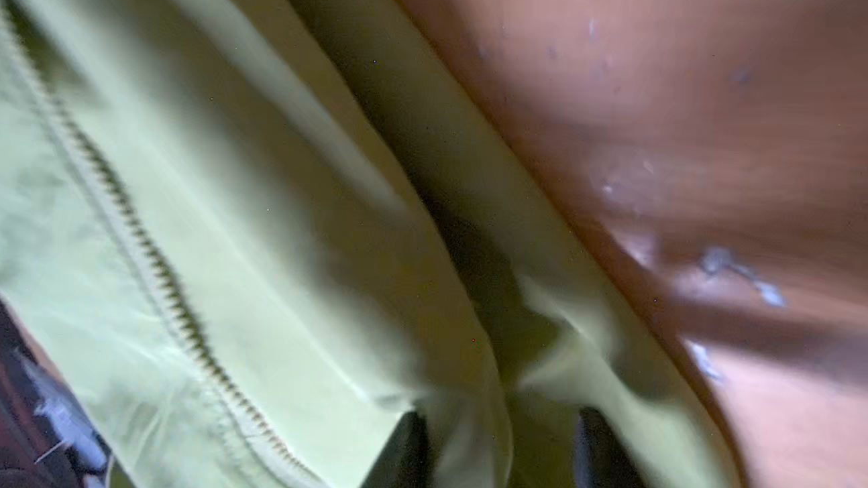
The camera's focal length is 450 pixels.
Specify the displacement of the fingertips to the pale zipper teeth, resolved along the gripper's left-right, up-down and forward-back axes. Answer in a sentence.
In the end effector's own frame, reaching the pale zipper teeth takes a move of 0.095 meters left, 0.021 meters up and 0.040 meters forward.

